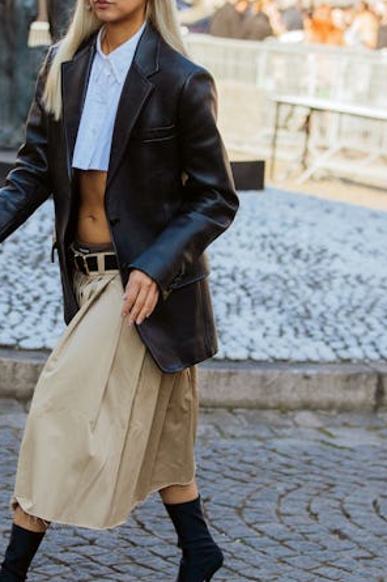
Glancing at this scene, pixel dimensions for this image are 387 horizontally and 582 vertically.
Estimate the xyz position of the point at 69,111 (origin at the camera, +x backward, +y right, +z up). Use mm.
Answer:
(-4791, -325, 471)

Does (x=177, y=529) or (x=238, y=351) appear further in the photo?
(x=238, y=351)

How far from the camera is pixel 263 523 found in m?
6.19

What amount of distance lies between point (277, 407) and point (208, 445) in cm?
79

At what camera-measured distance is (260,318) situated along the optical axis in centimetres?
884

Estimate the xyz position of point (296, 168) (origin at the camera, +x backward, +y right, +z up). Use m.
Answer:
(-17.38, 0.97, 1.17)

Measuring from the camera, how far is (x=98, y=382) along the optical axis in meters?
4.68

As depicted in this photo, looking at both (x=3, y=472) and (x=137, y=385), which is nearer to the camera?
(x=137, y=385)

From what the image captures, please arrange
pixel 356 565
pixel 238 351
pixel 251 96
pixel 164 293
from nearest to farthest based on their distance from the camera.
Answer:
1. pixel 164 293
2. pixel 356 565
3. pixel 238 351
4. pixel 251 96

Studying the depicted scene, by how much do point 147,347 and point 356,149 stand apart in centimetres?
1250

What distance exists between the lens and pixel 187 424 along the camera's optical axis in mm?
5023

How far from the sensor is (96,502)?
15.3 ft

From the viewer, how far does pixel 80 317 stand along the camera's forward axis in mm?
4772

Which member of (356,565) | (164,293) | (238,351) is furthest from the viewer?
(238,351)

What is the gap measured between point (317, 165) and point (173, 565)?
11316 millimetres

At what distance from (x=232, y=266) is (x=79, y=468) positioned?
17.7 ft

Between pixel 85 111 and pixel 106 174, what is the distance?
0.18 meters

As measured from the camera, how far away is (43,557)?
5622 millimetres

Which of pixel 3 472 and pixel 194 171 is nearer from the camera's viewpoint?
pixel 194 171

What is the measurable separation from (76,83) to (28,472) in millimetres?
1027

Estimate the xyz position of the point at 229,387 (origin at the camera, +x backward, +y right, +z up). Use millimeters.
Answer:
(-7875, 154, -416)

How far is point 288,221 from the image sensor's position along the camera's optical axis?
11901 millimetres

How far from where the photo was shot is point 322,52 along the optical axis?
1845 cm
